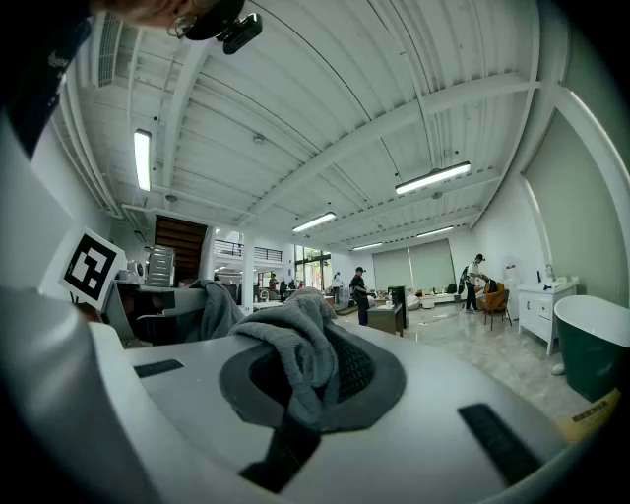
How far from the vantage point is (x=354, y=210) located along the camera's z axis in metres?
3.45

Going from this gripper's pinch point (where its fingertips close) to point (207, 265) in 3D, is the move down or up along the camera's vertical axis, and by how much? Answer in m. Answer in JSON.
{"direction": "down", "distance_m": 0.428}

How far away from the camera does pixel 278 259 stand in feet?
18.17

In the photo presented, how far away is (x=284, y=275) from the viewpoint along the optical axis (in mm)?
5481

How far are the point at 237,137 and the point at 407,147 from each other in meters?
2.21

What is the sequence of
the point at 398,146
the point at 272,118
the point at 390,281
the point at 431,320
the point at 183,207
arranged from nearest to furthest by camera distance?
the point at 272,118
the point at 398,146
the point at 183,207
the point at 431,320
the point at 390,281

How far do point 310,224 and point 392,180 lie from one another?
1.89m

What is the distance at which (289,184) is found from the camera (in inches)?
85.75

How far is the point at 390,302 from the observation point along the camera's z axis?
2.31m

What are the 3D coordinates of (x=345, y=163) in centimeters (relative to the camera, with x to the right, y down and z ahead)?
(43.4, -122.7, 203.2)

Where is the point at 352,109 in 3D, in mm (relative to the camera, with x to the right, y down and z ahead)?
(393, -1451, 1226)

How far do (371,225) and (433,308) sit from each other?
12.453 ft

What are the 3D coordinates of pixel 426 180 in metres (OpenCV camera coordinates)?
(1.632, -0.965, 1.788)

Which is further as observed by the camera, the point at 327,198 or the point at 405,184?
the point at 327,198

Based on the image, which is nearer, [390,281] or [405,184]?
[405,184]

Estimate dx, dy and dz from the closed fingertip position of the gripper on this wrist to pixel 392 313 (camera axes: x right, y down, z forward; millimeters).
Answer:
(1243, 1041, 2024)

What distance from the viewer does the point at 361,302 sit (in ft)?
12.34

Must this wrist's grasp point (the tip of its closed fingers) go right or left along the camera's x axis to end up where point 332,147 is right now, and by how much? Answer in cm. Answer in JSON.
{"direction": "right", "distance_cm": 21.3}

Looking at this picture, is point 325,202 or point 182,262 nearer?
point 325,202

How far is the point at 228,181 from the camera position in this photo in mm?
2226

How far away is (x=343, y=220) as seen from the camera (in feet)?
12.47

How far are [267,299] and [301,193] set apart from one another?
117.65 inches

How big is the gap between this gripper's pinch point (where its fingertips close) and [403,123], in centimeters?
189.5

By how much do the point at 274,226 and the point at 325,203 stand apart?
6.116 ft

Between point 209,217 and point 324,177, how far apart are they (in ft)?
9.19

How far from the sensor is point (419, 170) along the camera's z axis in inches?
80.44

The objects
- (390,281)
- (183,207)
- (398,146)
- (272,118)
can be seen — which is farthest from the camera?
(390,281)
